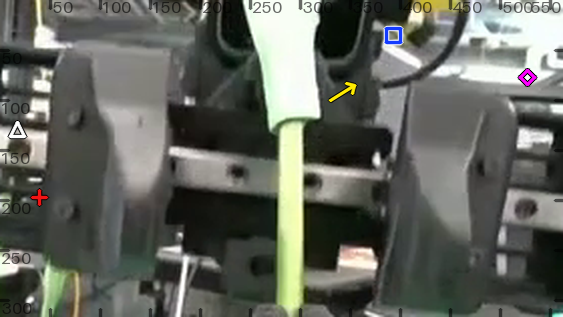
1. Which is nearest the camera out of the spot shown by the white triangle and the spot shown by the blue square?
The spot shown by the white triangle.
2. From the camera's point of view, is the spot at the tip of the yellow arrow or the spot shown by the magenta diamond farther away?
The spot shown by the magenta diamond.
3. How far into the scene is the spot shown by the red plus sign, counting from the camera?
~6.6 inches.
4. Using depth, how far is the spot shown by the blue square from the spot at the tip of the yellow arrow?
~1.1 inches.
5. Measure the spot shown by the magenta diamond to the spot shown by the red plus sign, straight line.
~143.1 inches.
